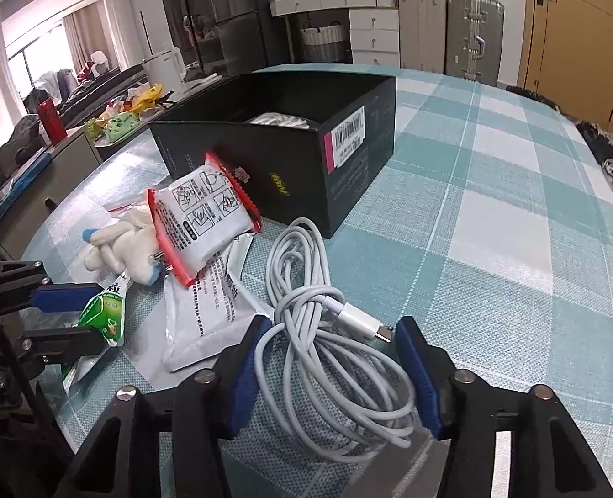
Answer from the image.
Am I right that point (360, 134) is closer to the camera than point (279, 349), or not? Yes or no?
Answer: No.
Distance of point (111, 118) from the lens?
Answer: 31.7 inches.
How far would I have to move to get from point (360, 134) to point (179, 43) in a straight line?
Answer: 132.9 inches.
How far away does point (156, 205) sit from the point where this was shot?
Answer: 5.6 inches.
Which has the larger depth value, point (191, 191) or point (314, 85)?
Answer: Point (314, 85).
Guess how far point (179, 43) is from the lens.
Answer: 88.4 inches.
